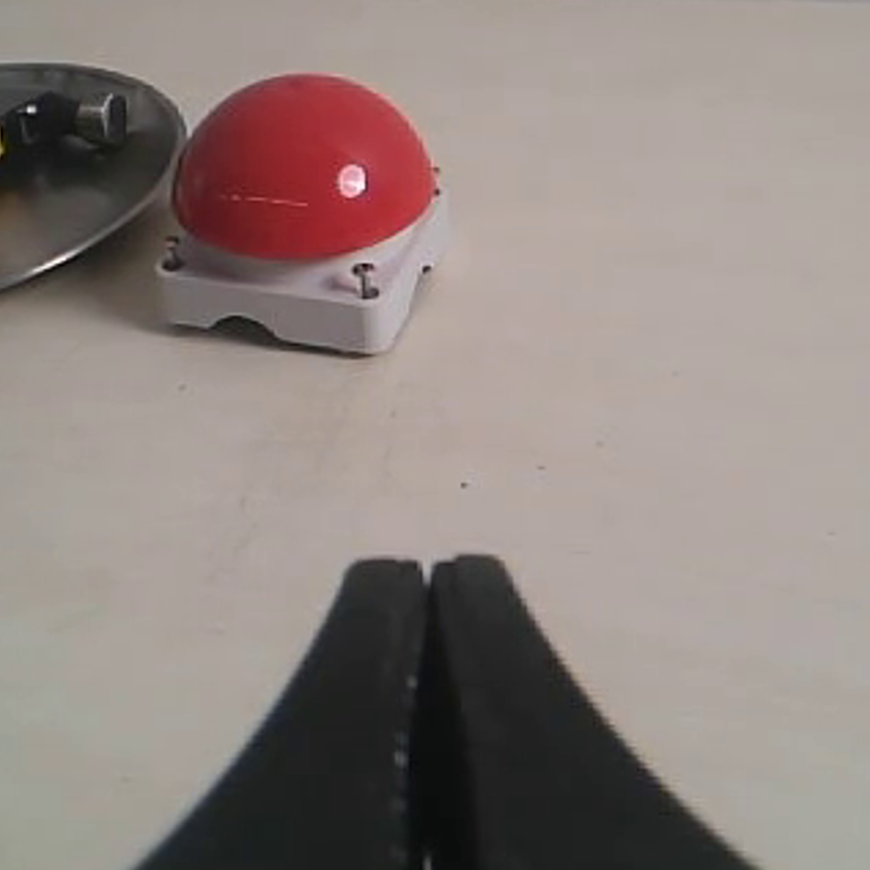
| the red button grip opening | 83 millimeters |
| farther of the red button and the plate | The plate |
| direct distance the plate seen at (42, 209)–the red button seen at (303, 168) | 161 millimeters |
